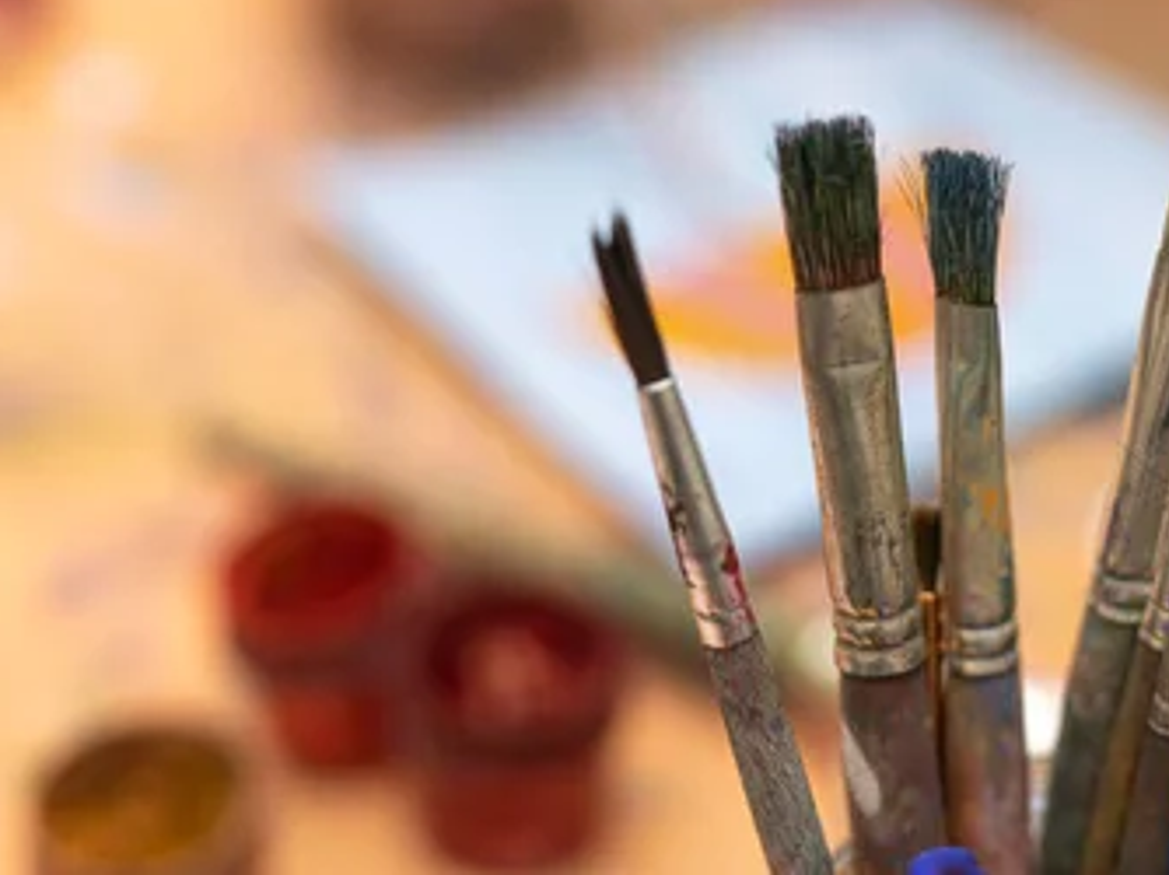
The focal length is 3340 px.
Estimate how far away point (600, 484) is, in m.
0.68
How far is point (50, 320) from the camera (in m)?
0.74
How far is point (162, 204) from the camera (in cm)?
77.9
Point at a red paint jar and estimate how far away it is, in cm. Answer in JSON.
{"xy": [327, 628], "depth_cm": 61.3}
